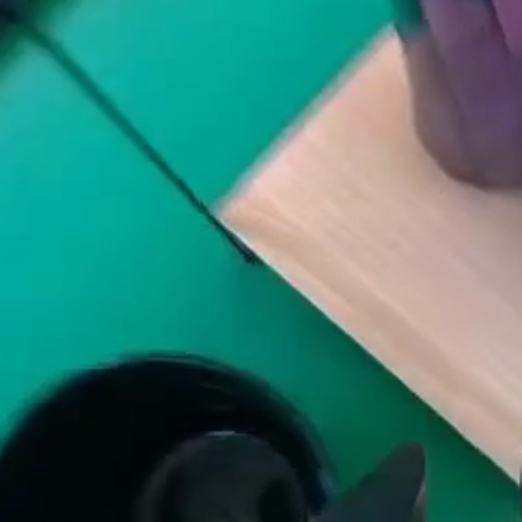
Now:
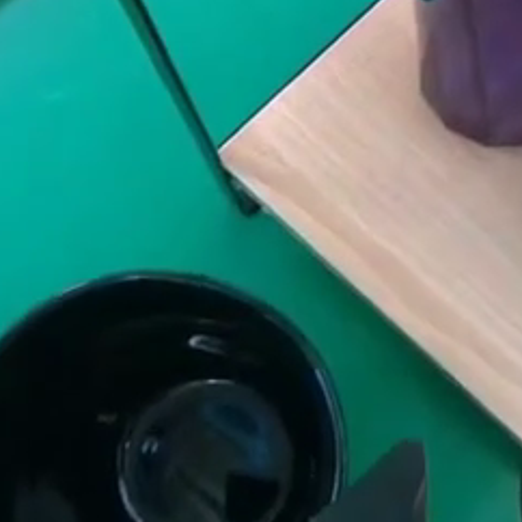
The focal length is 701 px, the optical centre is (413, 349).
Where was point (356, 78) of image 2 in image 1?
[352, 127]
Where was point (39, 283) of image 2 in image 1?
[57, 335]
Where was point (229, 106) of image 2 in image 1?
[234, 149]
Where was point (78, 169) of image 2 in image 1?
[90, 219]
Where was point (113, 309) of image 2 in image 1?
[115, 384]
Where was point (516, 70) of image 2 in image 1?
[504, 131]
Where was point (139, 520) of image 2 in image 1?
out of view
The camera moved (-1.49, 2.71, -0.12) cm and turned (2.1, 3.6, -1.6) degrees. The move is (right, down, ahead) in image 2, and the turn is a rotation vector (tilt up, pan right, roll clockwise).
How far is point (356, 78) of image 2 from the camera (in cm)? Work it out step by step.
In image 1: (352, 127)
Lens distortion: small
With the camera's turn undone = (352, 127) rotated by (-2.1, -3.6, 1.6) degrees = (314, 151)
Disparity in y = 151 - 78 = 73 px
Pixels from centre = 151 - 349 = -198 px
Depth = (focal length * move down - pixels from centre * move ahead) / disparity = (701 * 2.71 - (-198) * (-0.12)) / 73 = (1899.71 - 23.76) / 73 = 1875.95 / 73 = 25.7 cm
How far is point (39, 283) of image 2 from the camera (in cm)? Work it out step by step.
In image 1: (57, 335)
Lens distortion: small
With the camera's turn undone = (57, 335) rotated by (-2.1, -3.6, 1.6) degrees = (0, 350)
Disparity in y = 350 - 283 = 67 px
Pixels from centre = 350 - 349 = 1 px
Depth = (focal length * move down - pixels from centre * move ahead) / disparity = (701 * 2.71 - 1 * (-0.12)) / 67 = (1899.71 - (-0.12)) / 67 = 1899.83 / 67 = 28.4 cm
